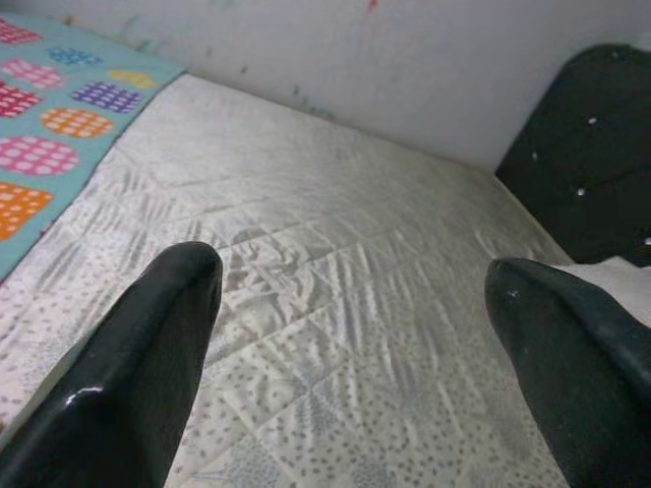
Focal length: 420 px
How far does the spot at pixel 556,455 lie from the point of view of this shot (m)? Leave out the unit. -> 0.075
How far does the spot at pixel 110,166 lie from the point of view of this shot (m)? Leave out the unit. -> 0.760
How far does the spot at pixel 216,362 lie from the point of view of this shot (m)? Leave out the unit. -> 0.511
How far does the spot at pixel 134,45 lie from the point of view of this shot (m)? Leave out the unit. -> 1.262
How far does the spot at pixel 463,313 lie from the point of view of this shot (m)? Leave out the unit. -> 0.795
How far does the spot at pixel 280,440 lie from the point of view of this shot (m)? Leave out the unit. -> 0.459
